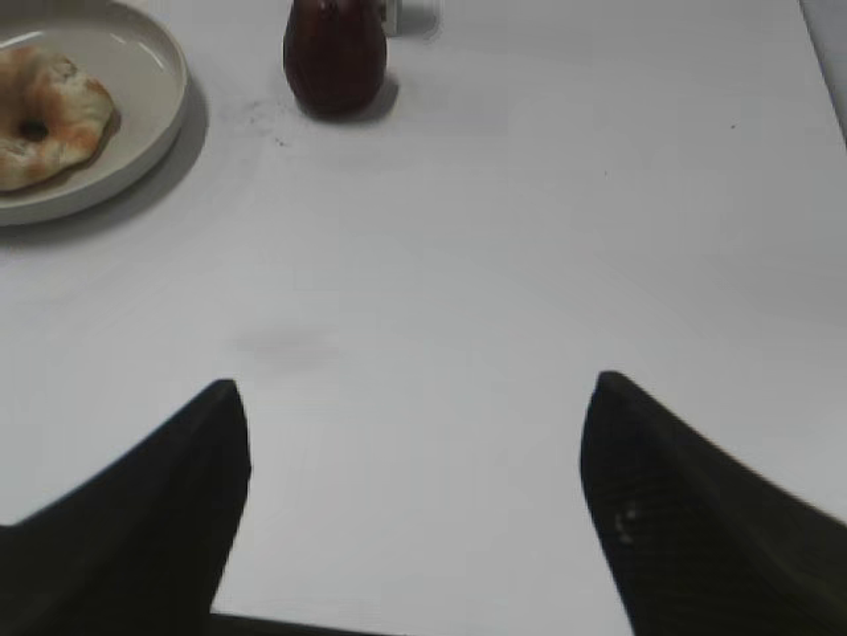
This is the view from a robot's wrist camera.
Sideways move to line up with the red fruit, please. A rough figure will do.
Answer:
Estimate: 5 cm to the left.
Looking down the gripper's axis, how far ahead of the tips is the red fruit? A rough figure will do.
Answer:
Estimated 38 cm.
